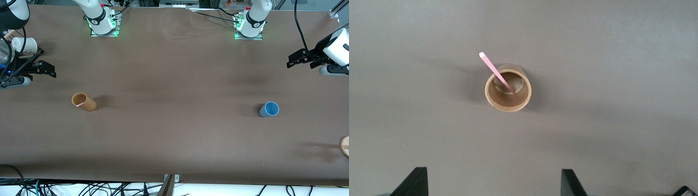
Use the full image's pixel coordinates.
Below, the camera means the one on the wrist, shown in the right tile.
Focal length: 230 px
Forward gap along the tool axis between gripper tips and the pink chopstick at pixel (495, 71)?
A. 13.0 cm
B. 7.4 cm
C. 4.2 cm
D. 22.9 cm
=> D. 22.9 cm
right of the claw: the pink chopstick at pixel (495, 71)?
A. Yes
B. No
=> B. No
